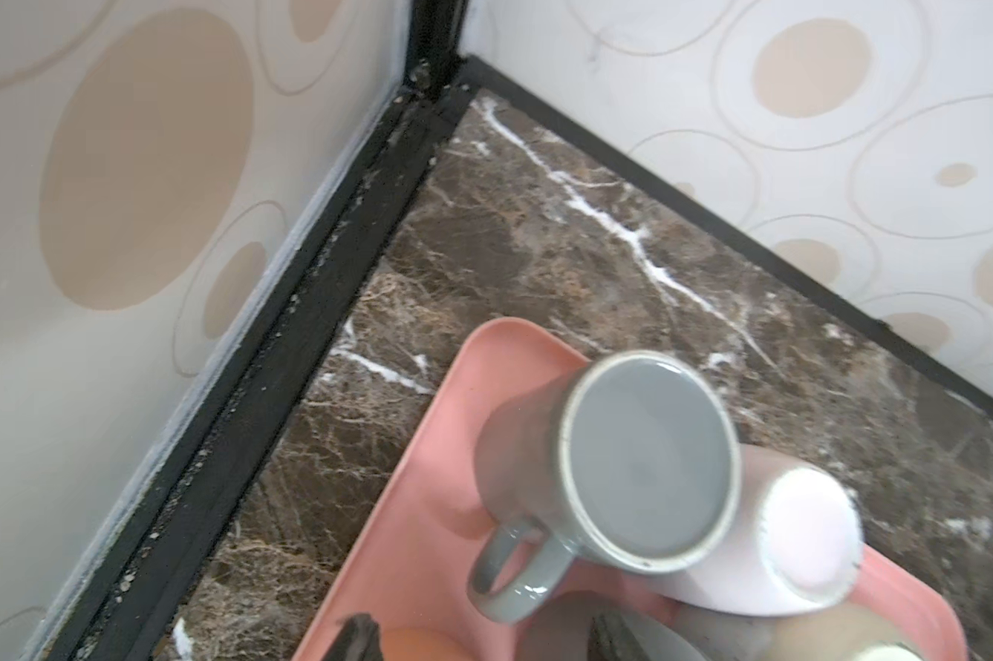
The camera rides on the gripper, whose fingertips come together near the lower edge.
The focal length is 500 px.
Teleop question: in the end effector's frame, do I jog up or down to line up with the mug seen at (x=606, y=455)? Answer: In gripper coordinates, pointing straight at the mug seen at (x=606, y=455) requires the gripper to move down.
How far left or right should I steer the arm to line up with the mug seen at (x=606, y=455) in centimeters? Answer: The horizontal offset in the image from the tool tip to the mug seen at (x=606, y=455) is 4.6 centimeters right.
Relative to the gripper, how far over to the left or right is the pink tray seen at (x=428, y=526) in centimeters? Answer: To line the gripper up with the pink tray, it needs to move 2.8 centimeters left.
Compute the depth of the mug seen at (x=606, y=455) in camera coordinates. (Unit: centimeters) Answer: From the lens, the mug seen at (x=606, y=455) is about 17.9 centimeters away.
